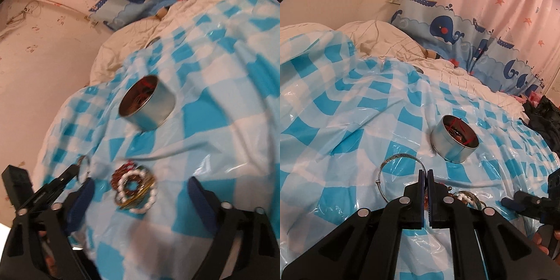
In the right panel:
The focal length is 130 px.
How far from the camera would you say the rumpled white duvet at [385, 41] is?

25.3 inches

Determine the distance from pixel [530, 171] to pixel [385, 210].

19.5 inches

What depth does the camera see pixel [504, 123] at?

21.0 inches

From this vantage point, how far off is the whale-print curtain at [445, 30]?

29.5 inches

